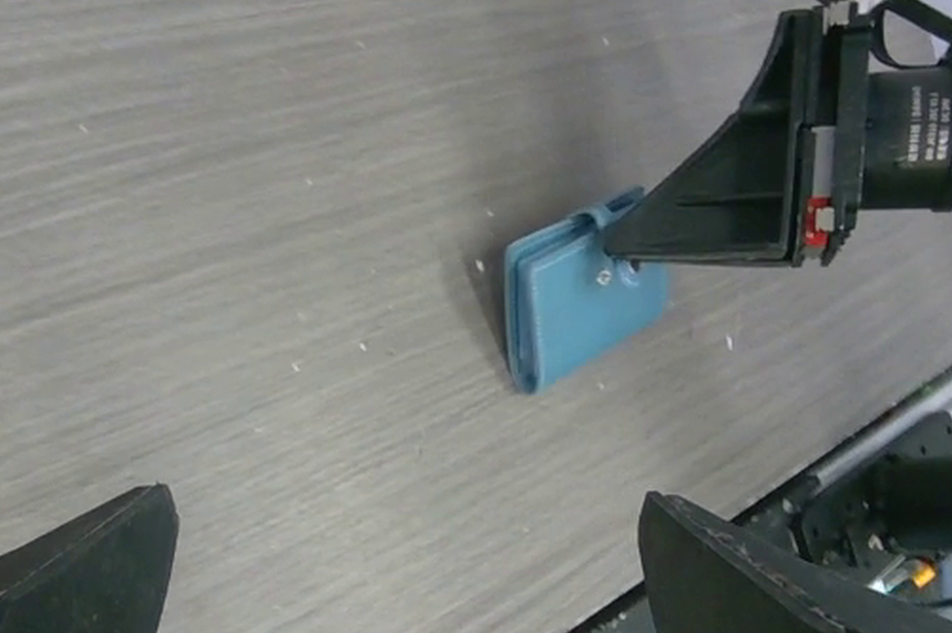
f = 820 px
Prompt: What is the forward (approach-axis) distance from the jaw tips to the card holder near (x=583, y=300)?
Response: ~0.210 metres

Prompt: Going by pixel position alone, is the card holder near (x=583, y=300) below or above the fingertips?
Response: above

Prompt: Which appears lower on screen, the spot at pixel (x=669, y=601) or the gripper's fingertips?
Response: the spot at pixel (x=669, y=601)

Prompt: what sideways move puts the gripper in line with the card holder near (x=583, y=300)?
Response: right 0.083 metres

